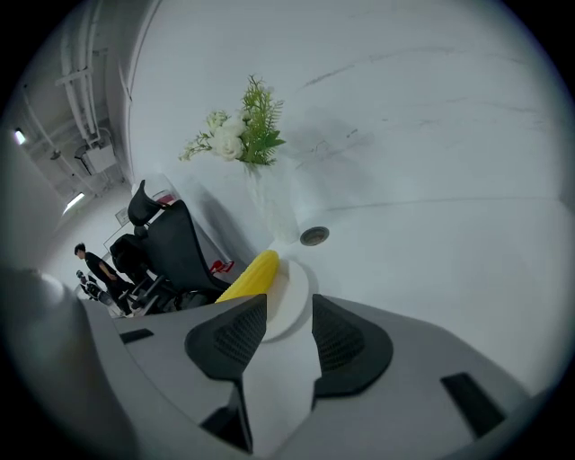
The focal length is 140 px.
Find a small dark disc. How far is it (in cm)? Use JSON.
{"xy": [313, 236], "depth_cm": 31.2}
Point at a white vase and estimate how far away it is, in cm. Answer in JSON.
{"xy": [275, 211], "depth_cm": 27.7}
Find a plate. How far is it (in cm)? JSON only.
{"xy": [292, 282], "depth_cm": 23.2}
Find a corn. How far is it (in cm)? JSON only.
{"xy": [248, 278], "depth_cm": 21.1}
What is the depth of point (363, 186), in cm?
30.3
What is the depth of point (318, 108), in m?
0.242
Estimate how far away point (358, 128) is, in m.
0.234
